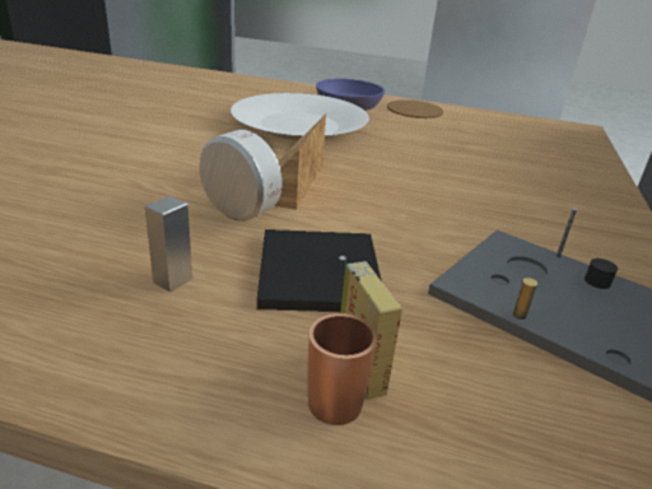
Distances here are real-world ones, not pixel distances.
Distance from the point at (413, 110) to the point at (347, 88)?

5.4 inches

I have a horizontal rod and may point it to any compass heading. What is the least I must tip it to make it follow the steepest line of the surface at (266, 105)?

24°

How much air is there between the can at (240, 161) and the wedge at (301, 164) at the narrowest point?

0.4 inches

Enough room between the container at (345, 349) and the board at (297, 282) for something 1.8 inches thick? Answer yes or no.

yes

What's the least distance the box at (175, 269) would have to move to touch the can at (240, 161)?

3.7 inches

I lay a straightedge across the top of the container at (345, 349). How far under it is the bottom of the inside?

2.1 inches

